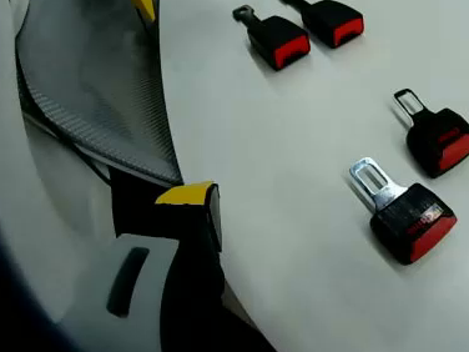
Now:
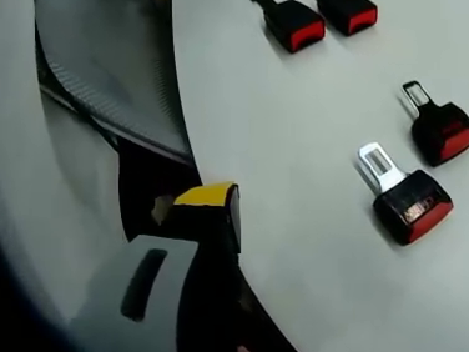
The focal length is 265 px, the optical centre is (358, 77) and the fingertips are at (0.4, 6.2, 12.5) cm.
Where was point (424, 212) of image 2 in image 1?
[425, 229]
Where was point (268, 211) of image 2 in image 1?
[260, 232]
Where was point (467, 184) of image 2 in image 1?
out of view
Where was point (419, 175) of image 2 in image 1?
[417, 189]
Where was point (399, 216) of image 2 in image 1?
[399, 235]
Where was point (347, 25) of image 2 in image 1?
[332, 37]
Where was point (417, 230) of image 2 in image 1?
[419, 248]
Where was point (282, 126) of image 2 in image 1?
[269, 146]
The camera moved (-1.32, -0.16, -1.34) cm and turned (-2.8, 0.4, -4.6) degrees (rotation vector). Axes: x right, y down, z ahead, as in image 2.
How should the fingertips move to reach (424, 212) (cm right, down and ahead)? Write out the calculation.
In image 1: (425, 229)
Lens distortion: too large to triangulate
Depth ≈ 17.4 cm
Right of the camera ≈ 4.9 cm
Down from the camera ≈ 10.0 cm
From the fingertips = (right, down, depth) − fingertips = (4.9, 10.0, 17.4) − (0.4, 6.2, 12.5) = (4.5, 3.8, 4.9) cm
Between the fingers? no
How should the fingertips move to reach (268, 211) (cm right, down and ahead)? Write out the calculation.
In image 1: (260, 232)
Lens distortion: too large to triangulate
Depth ≈ 18.4 cm
Right of the camera ≈ -7.2 cm
Down from the camera ≈ 10.7 cm
From the fingertips = (right, down, depth) − fingertips = (-7.2, 10.7, 18.4) − (0.4, 6.2, 12.5) = (-7.6, 4.5, 5.9) cm
Between the fingers? no
